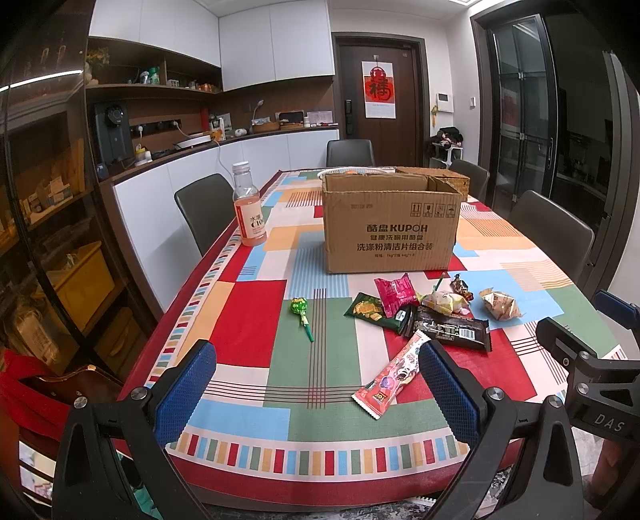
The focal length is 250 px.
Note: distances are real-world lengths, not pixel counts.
how far pixel column 374, row 86 from pixel column 388, row 77
Answer in a sentence. In the real scene, pixel column 374, row 86 and pixel column 388, row 77 are separated by 201mm, point to point.
Of pixel column 304, row 461 and pixel column 388, row 77, is the latter farther from the camera? Yes.
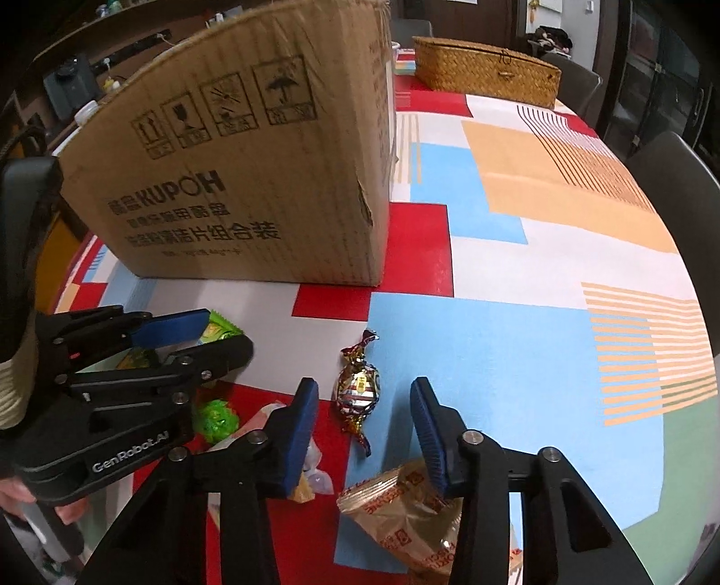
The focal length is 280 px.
how far pixel column 212, row 239 from pixel column 574, row 210
Answer in a sentence. In the real scene, pixel column 212, row 239 and pixel column 574, row 210 are separated by 288mm, point to point.
Of pixel column 574, row 210 and pixel column 539, row 349, is the latter farther from the camera? No.
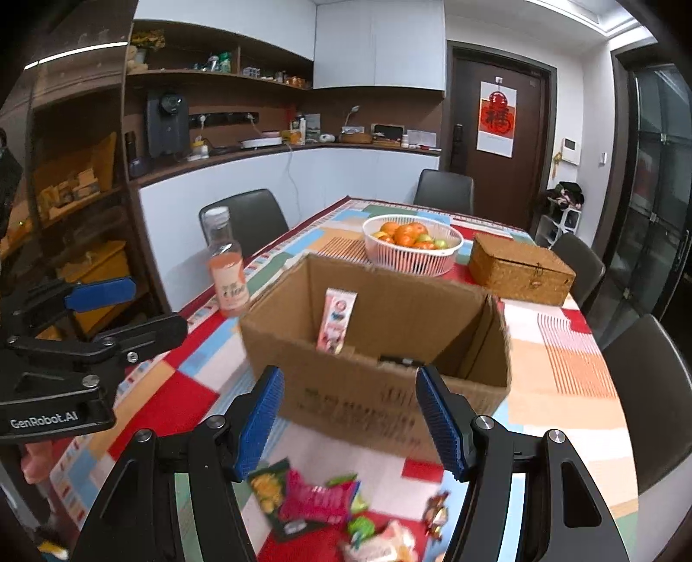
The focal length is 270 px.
how far pixel column 496, row 148 from pixel column 289, row 118
Answer in a sentence. In the real scene, pixel column 496, row 148 and pixel column 289, row 118 are separated by 1844mm, point to point.
Of pixel column 535, row 158 and pixel column 529, row 450, is the latter farther from the camera? No.
